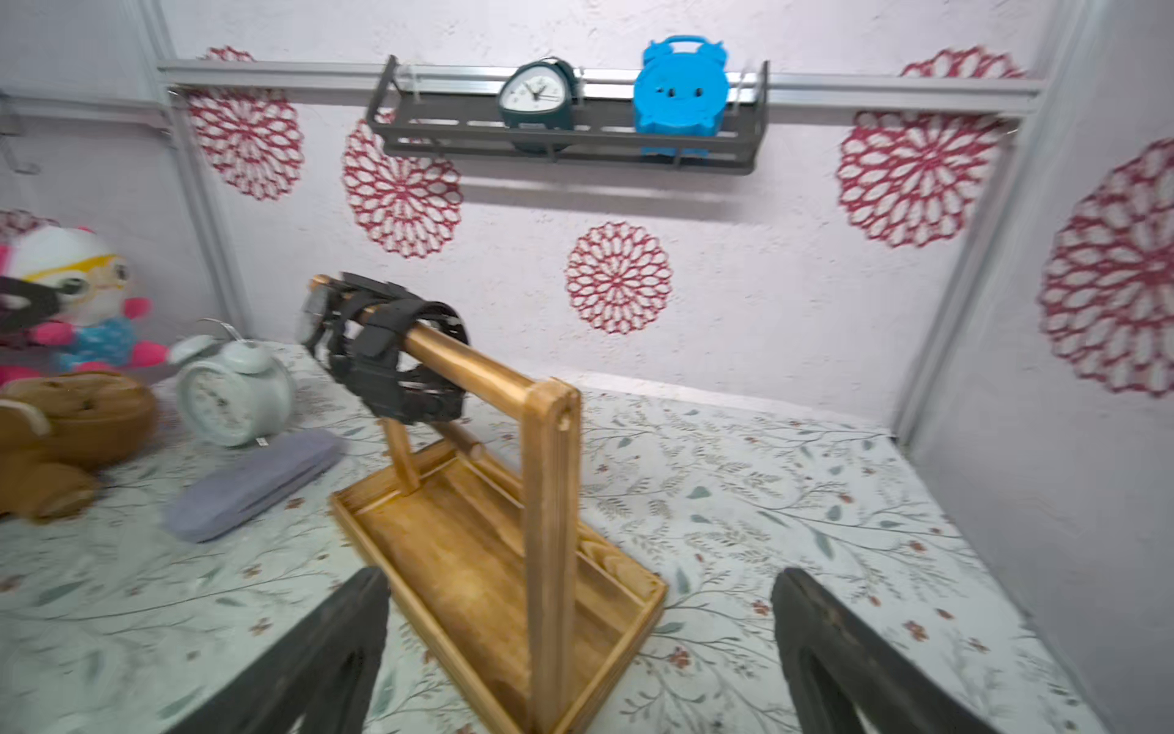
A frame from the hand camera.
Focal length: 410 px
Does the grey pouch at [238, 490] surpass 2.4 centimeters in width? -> yep
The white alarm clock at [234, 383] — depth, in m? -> 0.475
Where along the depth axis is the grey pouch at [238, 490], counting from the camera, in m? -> 0.405
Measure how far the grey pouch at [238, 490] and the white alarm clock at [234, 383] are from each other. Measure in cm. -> 13.4
